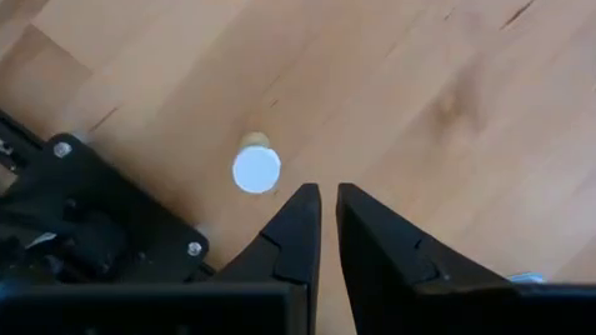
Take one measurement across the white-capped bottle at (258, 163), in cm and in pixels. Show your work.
Physical span ≈ 2.6 cm
Edge pixels: (236, 156), (281, 171)
Apparent span = sqrt((281 - 236)^2 + (171 - 156)^2) = 47 px
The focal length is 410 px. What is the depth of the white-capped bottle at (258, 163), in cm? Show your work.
Distance = focal length * physical span / apparent span = 410 * 2.6 / 47 = 22.7 cm
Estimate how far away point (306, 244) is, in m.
0.072
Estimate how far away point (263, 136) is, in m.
0.275
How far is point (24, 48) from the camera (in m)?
0.241
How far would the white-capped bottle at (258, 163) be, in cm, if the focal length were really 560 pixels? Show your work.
Distance = focal length * physical span / apparent span = 560 * 2.6 / 47 = 31.0 cm
